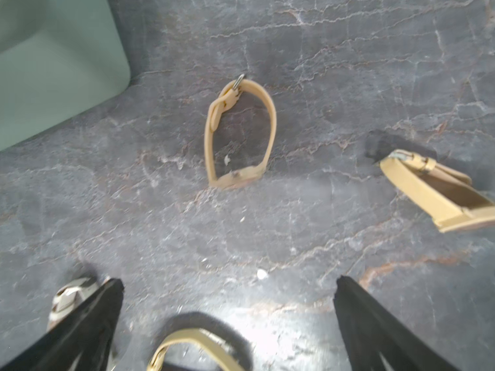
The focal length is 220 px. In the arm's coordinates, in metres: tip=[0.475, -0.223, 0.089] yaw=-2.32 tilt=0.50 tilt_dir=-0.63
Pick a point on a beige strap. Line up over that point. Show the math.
Beige strap: pixel (192, 346)
Where the gripper would land: (234, 240)
Offset right in the image ≈ -0.033 m
Offset up in the image ≈ -0.079 m
Image right, in the arm's axes = (cos(yaw), sin(yaw)) = (cos(-2.32), sin(-2.32)) = (-0.681, -0.732)
Image up, in the arm's axes = (-sin(yaw), cos(yaw)) = (0.732, -0.681)
Move = offset right * image right + offset up * image up = -0.033 * (-0.681, -0.732) + (-0.079) * (0.732, -0.681) = (-0.035, 0.078) m
Target = tip + move = (0.475, -0.223) + (-0.035, 0.078) = (0.440, -0.145) m
Distance to move = sqrt((-0.035)^2 + 0.078^2) = 0.085 m
Lined up already (within 0.02 m)? 0.085 >= 0.02, so no
